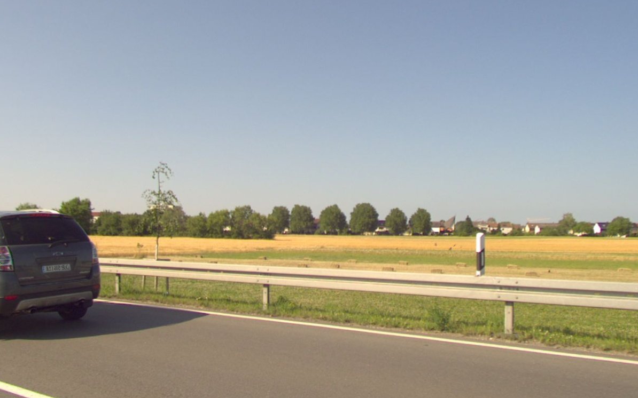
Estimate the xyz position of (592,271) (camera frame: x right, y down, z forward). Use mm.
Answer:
(26230, 6879, 52765)

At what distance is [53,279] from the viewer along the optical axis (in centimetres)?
594

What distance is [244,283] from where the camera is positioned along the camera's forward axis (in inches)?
363

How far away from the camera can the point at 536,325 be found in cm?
2167

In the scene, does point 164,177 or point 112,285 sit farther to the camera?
point 164,177

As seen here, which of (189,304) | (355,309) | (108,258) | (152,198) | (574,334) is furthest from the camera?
(355,309)

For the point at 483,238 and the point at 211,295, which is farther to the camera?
the point at 211,295

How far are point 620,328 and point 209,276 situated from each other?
18.0 m

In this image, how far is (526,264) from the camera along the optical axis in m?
63.9

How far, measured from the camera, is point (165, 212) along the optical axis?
15134mm

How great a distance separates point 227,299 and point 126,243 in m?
4.03

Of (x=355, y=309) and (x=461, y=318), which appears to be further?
(x=355, y=309)

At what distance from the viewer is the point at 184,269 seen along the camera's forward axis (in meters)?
9.99

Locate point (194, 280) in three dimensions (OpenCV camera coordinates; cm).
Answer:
(-235, 150, 982)

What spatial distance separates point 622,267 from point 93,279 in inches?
2430

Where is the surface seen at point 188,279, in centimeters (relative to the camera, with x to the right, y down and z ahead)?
(-247, 148, 991)

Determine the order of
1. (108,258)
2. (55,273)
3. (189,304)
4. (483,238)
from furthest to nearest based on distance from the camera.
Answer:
(189,304) → (483,238) → (108,258) → (55,273)

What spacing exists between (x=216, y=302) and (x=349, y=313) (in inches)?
534

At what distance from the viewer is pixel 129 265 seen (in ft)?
22.2

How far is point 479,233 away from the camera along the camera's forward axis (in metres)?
7.28

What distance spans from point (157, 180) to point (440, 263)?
54277 mm

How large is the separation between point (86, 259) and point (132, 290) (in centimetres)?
80

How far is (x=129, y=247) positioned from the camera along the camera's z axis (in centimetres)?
690
